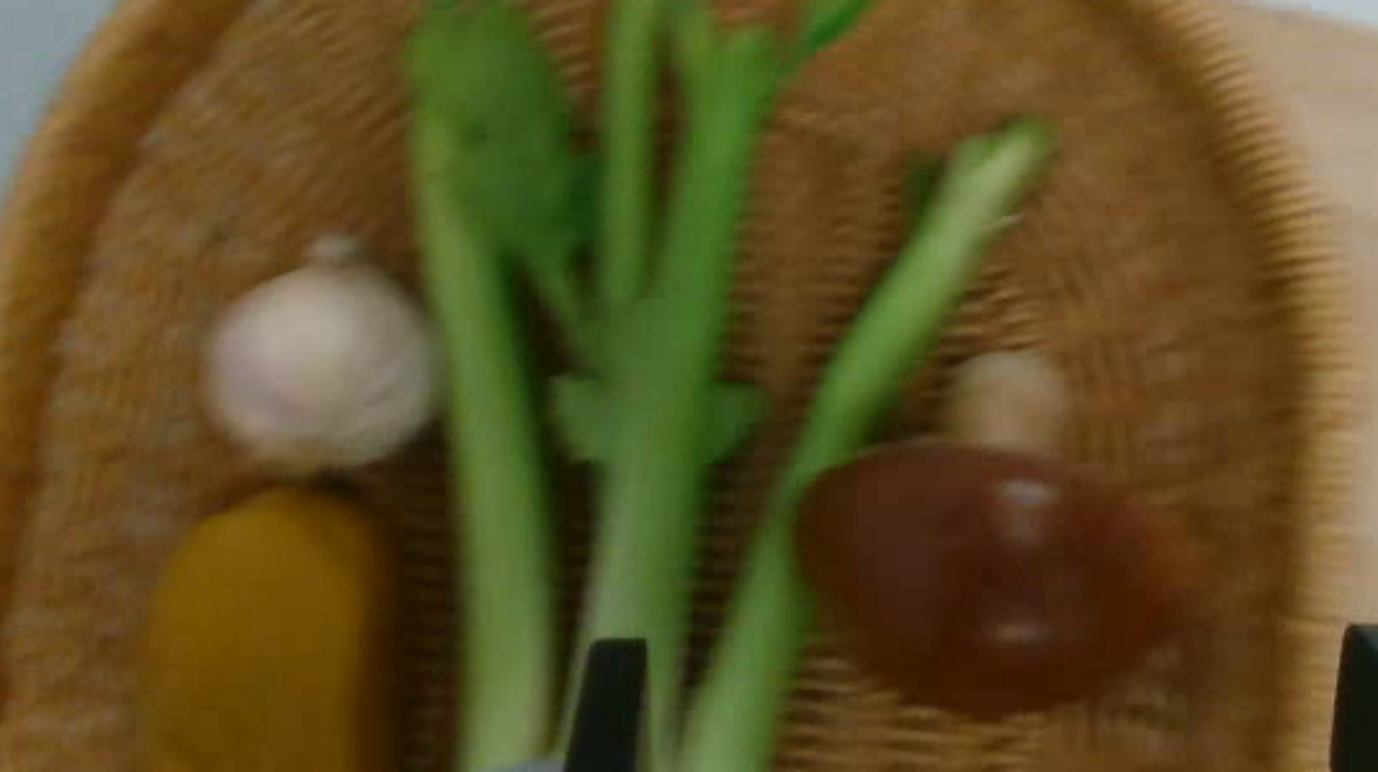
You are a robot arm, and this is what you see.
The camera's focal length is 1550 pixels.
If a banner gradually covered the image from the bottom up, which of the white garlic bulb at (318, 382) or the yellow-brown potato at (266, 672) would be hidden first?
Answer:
the yellow-brown potato
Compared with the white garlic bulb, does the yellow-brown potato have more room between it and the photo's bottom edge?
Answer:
no
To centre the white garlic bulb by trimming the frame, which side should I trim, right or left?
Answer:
right
